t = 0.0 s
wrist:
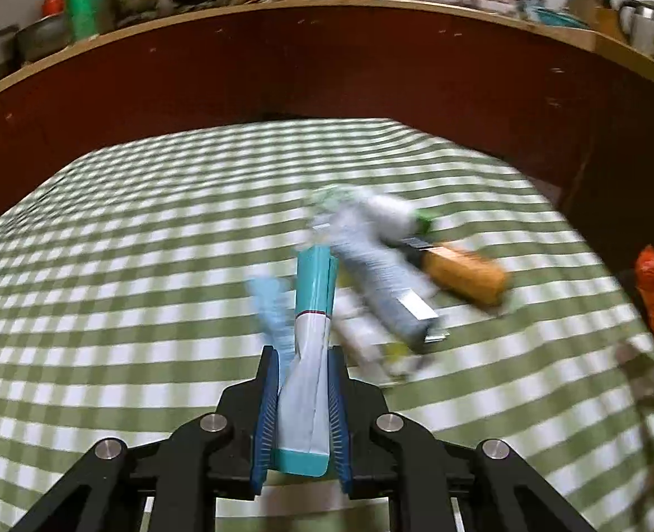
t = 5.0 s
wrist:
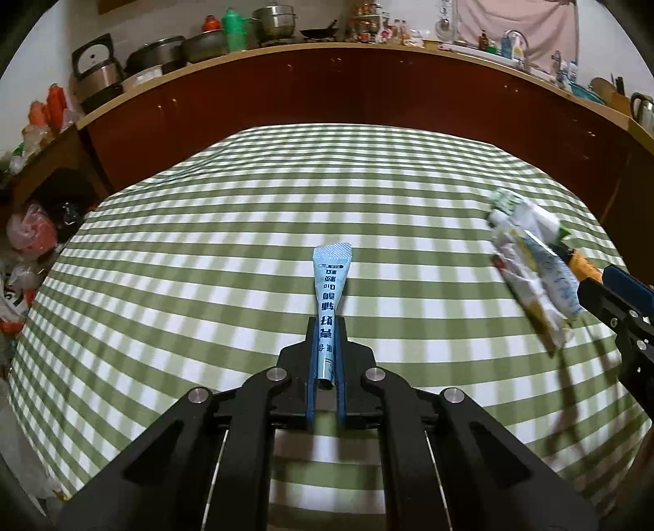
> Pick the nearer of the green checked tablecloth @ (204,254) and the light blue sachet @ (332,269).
It looks like the light blue sachet is nearer.
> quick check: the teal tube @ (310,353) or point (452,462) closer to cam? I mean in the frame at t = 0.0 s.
The nearer one is point (452,462).
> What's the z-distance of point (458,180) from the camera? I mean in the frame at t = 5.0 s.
Maybe 24.7 cm.
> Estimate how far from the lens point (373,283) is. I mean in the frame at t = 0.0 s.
18.2 cm or so.
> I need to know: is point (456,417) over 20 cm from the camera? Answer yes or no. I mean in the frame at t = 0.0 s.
no
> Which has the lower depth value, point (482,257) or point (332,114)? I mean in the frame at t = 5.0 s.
It's point (482,257).
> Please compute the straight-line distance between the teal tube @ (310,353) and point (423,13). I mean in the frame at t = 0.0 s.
Looks like 170.5 cm.
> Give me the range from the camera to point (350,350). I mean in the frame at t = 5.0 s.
Point (350,350) sits about 9.3 cm away.
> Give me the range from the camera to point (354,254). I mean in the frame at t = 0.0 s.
Its depth is about 19.4 cm.
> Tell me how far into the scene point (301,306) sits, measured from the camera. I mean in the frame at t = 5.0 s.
It's roughly 15.8 cm from the lens.
